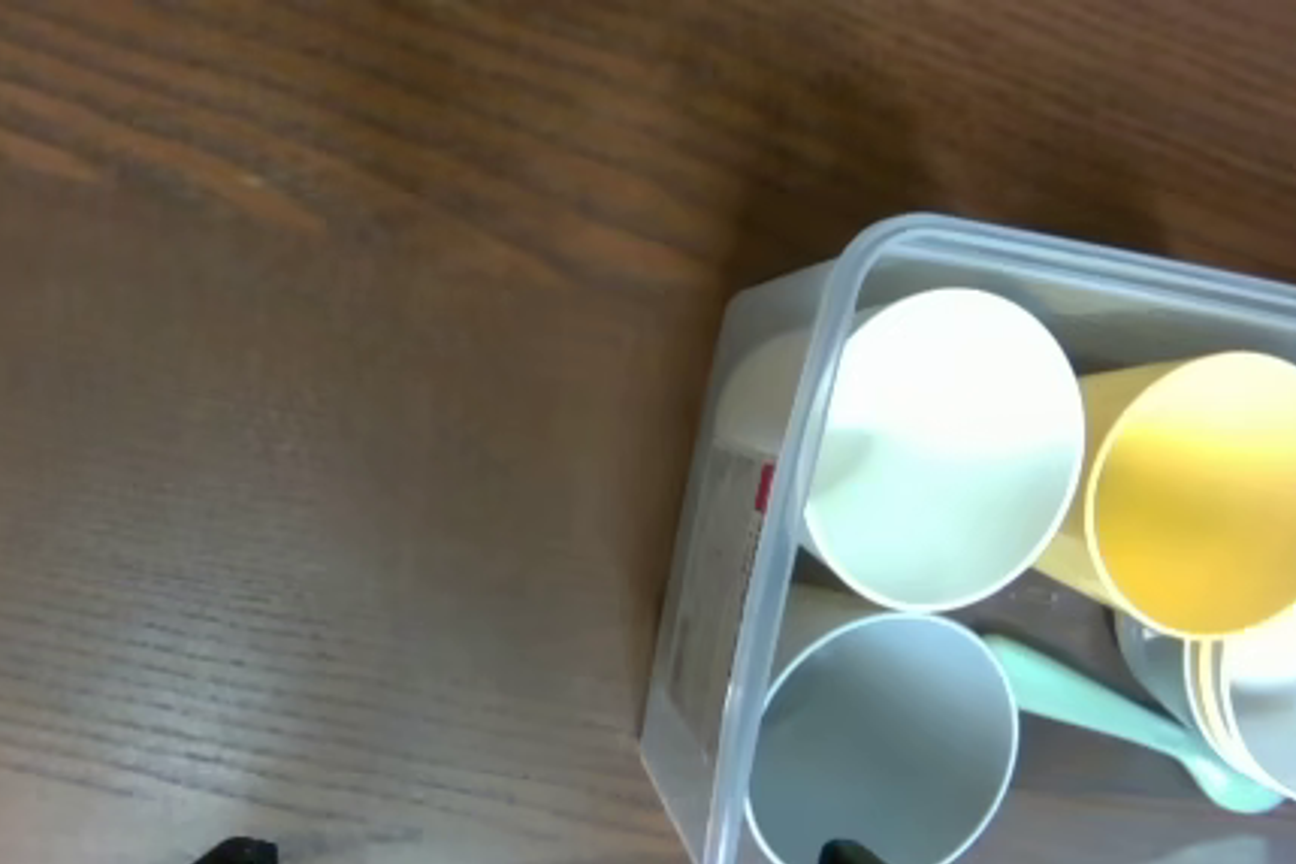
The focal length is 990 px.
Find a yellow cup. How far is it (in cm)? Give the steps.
Pixel: (1200, 539)
Edges: (1171, 633), (1240, 352)
Apparent span = sqrt((1240 - 1171)**2 + (633 - 352)**2) = 289 px
True span ~ 7.4 cm
Distance from the camera = focal length * true span / apparent span = 990 * 7.4 / 289 = 25.3 cm
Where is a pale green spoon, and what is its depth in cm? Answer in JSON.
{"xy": [1052, 690], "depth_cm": 35.0}
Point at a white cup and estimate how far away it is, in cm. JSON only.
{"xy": [886, 750], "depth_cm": 28.7}
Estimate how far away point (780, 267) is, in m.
0.311
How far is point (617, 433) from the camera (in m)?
0.313
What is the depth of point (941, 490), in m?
0.250
